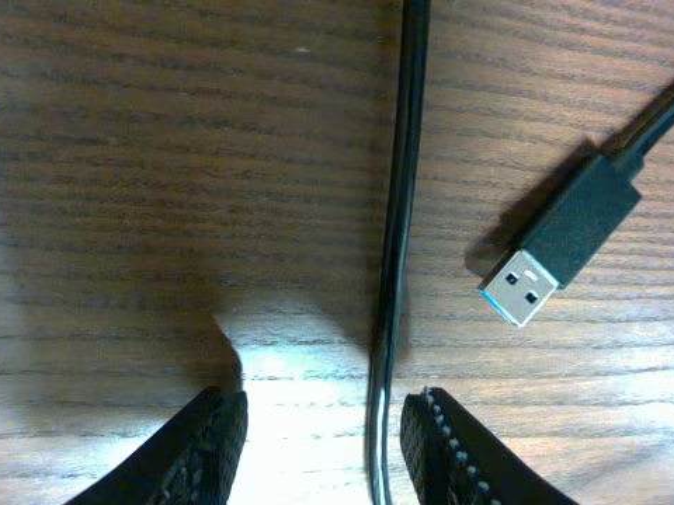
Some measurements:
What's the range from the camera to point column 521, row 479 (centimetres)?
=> Roughly 6.1 cm
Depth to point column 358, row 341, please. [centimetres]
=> Roughly 10.3 cm
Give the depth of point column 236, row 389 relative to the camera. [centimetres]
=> Roughly 9.8 cm
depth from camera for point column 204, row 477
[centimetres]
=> Roughly 8.1 cm
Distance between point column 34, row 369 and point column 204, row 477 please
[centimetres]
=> Roughly 3.9 cm
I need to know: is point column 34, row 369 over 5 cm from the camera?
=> Yes
